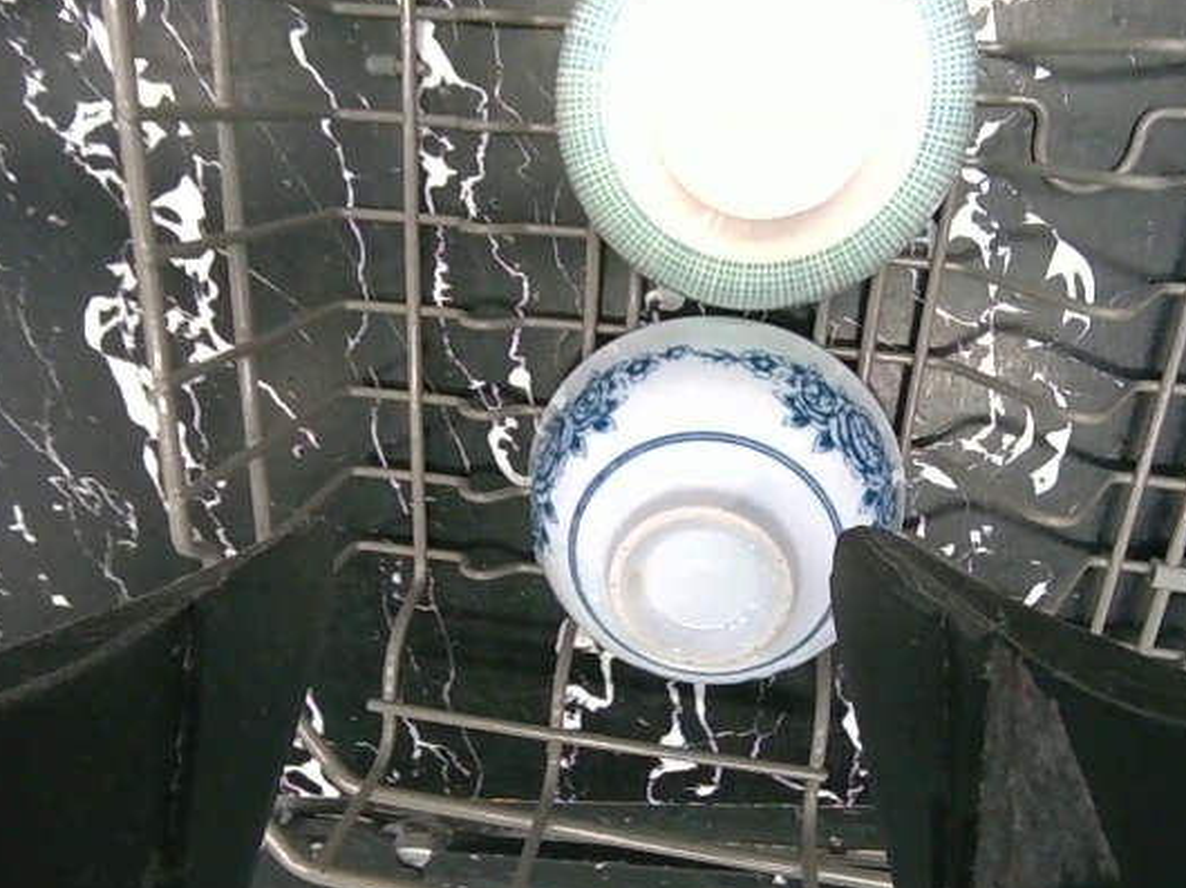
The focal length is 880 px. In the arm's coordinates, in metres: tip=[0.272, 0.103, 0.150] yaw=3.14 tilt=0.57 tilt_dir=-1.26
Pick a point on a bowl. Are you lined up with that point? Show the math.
Bowl: at (706, 455)
Where the gripper would land: (655, 398)
Offset right in the image ≈ 0.014 m
Offset up in the image ≈ -0.013 m
Image right, in the arm's axes = (cos(yaw), sin(yaw)) = (cos(3.14), sin(3.14)) = (-1.000, 0.002)
Image up, in the arm's axes = (-sin(yaw), cos(yaw)) = (-0.002, -1.000)
Move = offset right × image right + offset up × image up = 0.014 × (-1.000, 0.002) + (-0.013) × (-0.002, -1.000) = (-0.014, 0.013) m
Goal = tip + move = (0.272, 0.103) + (-0.014, 0.013) = (0.258, 0.116) m
Length of the move = √((-0.014)² + 0.013²) = 0.019 m
Lined up (within 0.02 m)? 0.019 < 0.02, so yes
